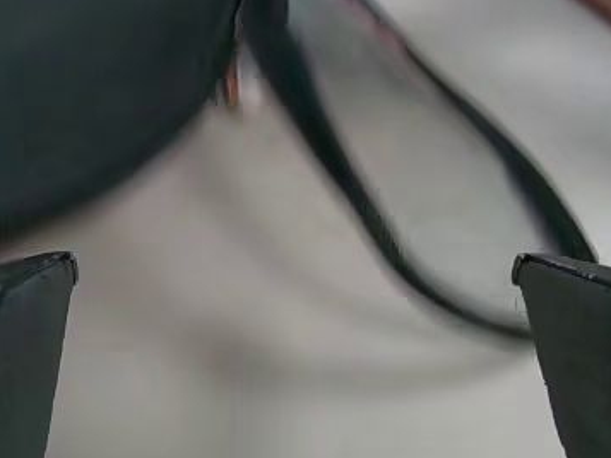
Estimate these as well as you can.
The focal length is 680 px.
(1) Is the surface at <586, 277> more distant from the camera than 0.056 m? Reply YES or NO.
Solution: YES
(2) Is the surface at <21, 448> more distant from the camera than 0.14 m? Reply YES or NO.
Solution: NO
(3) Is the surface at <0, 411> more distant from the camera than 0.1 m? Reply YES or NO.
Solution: NO
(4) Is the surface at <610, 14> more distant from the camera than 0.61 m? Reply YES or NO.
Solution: NO
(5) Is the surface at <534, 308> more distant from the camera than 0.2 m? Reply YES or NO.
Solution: NO
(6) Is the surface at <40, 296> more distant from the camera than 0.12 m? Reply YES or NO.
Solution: NO
